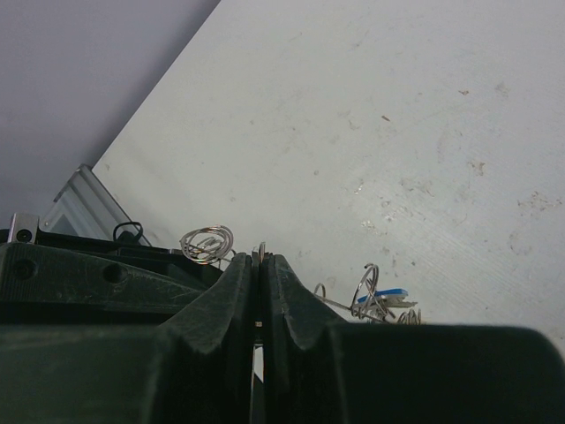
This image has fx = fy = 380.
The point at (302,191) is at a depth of 507 mm.
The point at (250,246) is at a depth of 516 mm.
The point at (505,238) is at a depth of 403 mm.
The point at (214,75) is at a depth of 625 mm.
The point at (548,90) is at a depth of 424 mm.
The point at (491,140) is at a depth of 433 mm.
